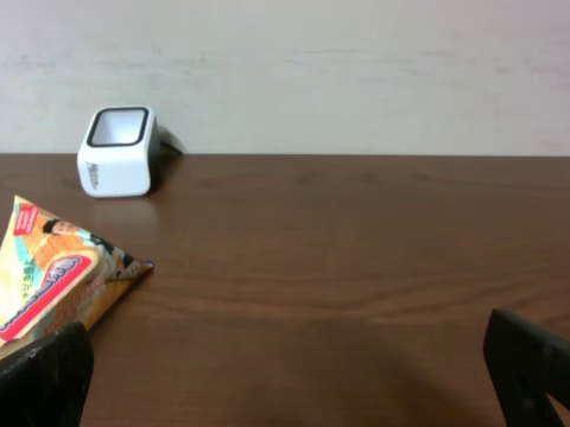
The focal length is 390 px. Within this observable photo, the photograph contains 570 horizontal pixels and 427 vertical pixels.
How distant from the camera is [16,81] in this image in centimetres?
56.3

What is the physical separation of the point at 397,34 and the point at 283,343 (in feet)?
1.418

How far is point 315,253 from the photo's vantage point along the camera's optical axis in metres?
0.398

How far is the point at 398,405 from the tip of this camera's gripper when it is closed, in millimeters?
201

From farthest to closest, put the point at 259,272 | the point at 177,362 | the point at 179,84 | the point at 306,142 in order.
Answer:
the point at 306,142, the point at 179,84, the point at 259,272, the point at 177,362

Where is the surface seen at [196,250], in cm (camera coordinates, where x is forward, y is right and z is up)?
(40.1, -9.2, -3.9)

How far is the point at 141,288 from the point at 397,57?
443 millimetres

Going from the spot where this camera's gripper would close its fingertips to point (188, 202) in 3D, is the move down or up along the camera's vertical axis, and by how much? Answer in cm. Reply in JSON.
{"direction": "up", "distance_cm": 4.9}

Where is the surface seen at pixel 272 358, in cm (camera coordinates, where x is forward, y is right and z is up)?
(28.8, -0.9, -10.9)

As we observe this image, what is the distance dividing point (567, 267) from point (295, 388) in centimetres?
29.7

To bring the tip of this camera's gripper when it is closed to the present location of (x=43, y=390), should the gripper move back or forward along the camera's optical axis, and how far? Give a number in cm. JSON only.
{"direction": "back", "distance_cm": 2.1}

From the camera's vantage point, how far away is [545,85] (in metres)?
0.549

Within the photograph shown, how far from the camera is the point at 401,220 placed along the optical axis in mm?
451

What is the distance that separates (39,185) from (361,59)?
1.586 feet

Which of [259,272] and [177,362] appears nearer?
[177,362]

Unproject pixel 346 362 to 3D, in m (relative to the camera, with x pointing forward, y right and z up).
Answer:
(0.285, 0.045, -0.110)

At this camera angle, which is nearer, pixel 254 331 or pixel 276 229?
pixel 254 331

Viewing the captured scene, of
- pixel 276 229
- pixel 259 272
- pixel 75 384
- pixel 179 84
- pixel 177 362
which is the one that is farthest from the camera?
pixel 179 84

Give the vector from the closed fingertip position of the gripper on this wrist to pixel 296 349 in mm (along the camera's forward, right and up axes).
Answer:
(201, 10, -70)

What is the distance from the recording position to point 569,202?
1.584 ft

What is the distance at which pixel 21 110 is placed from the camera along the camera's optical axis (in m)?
0.588

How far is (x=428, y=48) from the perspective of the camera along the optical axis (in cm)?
52.5

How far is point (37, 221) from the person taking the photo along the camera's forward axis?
0.315 meters

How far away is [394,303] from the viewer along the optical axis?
336mm

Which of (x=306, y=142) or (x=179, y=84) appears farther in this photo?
(x=306, y=142)

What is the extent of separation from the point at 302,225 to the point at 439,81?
306mm

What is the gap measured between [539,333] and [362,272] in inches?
11.70
